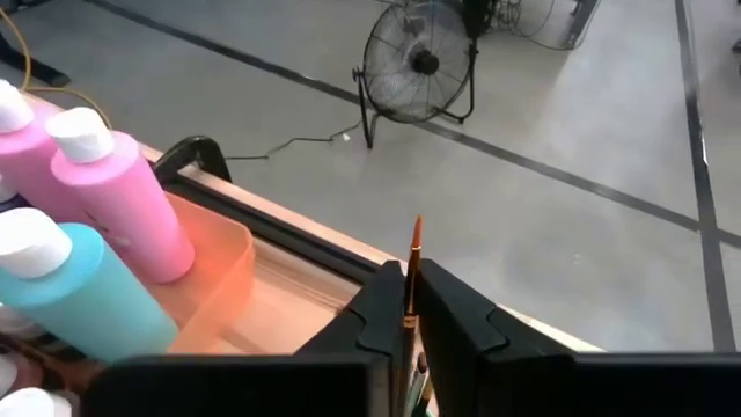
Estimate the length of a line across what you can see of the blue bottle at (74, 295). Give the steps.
Physical span ≈ 5.5 cm
Edge pixels: (53, 332), (106, 244)
Span in the image = √((106 - 53)² + (332 - 244)²) = 103 px
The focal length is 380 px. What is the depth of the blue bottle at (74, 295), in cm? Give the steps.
Depth = focal length · physical span / span in the image = 380 · 5.5 / 103 = 20.3 cm
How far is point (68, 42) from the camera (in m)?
1.981
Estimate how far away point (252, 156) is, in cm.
160.4
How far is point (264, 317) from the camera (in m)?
0.322
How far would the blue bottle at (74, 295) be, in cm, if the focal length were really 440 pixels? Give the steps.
Depth = focal length · physical span / span in the image = 440 · 5.5 / 103 = 23.5 cm
